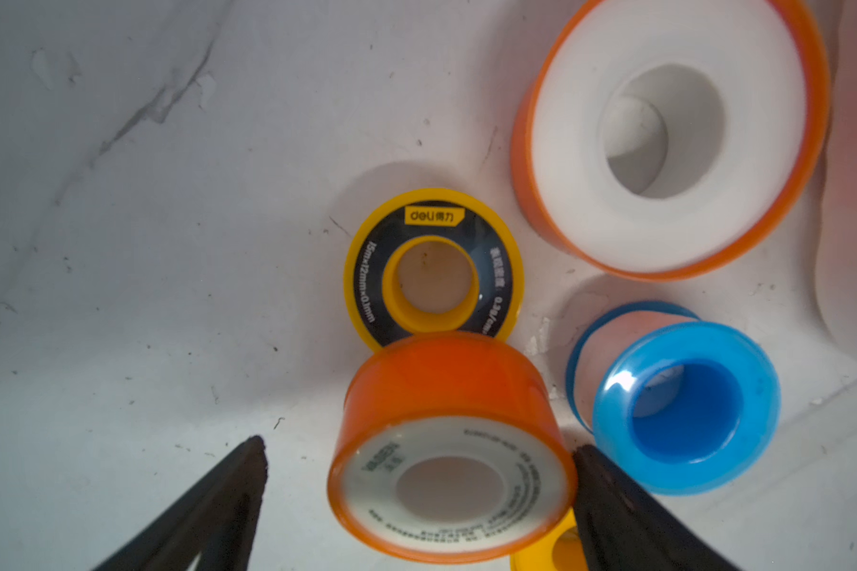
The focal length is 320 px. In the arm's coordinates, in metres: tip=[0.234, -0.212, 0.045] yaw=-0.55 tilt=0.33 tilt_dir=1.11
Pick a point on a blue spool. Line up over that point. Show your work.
Blue spool: pixel (703, 427)
Going straight down, the gripper lands at: (431, 408)
Gap right in the image ≈ 0.089 m
Gap up in the image ≈ 0.004 m
Image right, in the arm's axes = (cos(yaw), sin(yaw)) = (cos(-0.55), sin(-0.55)) = (0.853, -0.523)
Image up, in the arm's axes = (-sin(yaw), cos(yaw)) = (0.523, 0.853)
Move = gap right × image right + gap up × image up = 0.089 × (0.853, -0.523) + 0.004 × (0.523, 0.853) = (0.078, -0.043) m
New position = tip + move = (0.234, -0.212) + (0.078, -0.043) = (0.312, -0.255) m
Distance to move = √(0.078² + (-0.043)²) = 0.089 m
Lined up before the move (within 0.02 m)? 0.089 ≥ 0.02, so no
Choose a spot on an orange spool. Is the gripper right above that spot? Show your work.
Orange spool: pixel (792, 18)
Going straight down, the gripper lands at: (431, 408)
Gap right in the image ≈ 0.088 m
Gap up in the image ≈ 0.110 m
Image right, in the arm's axes = (cos(yaw), sin(yaw)) = (cos(-0.55), sin(-0.55)) = (0.853, -0.523)
Image up, in the arm's axes = (-sin(yaw), cos(yaw)) = (0.523, 0.853)
Move = gap right × image right + gap up × image up = 0.088 × (0.853, -0.523) + 0.110 × (0.523, 0.853) = (0.133, 0.048) m
New position = tip + move = (0.234, -0.212) + (0.133, 0.048) = (0.367, -0.164) m
Distance to move = √(0.133² + 0.048²) = 0.141 m
Lined up (within 0.02 m)? 0.141 ≥ 0.02, so no
